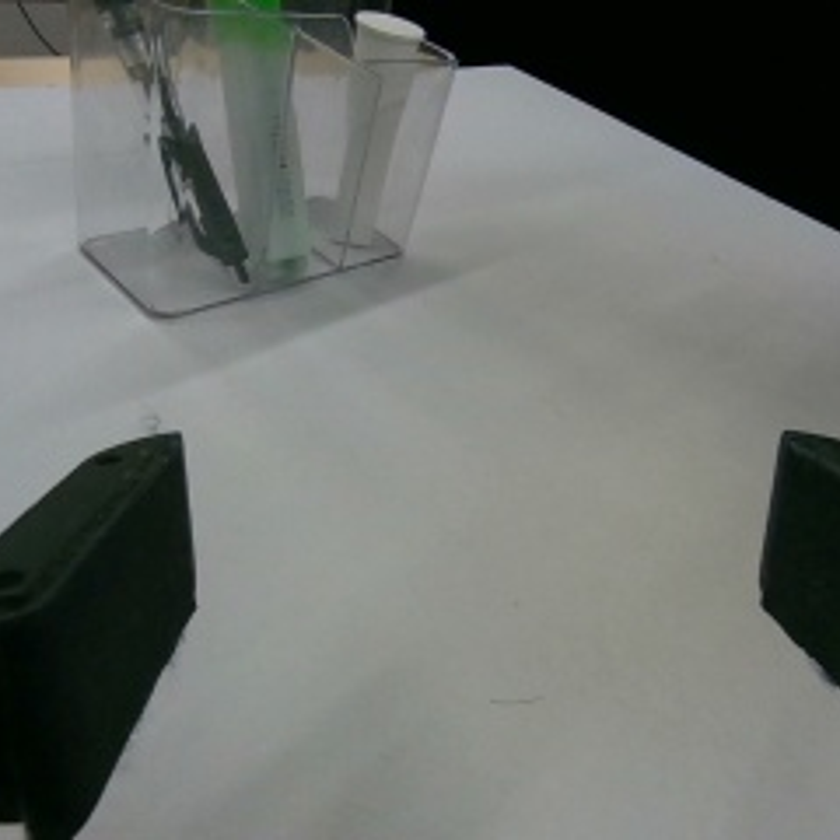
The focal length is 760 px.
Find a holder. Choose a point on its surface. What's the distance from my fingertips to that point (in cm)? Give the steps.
Where the fingertips would meet: at (484, 471), depth ≈ 11.4 cm
Holder: at (257, 131), depth ≈ 24.0 cm
Forward = object depth - fingertip depth = 24.0 - 11.4 = 12.6 cm
Right of the fingertips ≈ -6.1 cm
Down from the fingertips ≈ -9.9 cm
Distance = √(forward² + right² + down²) = √(12.6² + (-6.1)² + (-9.9)²) = 17.1 cm
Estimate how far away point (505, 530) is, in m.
0.23
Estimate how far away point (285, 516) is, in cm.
21.0
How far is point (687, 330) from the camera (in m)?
0.35
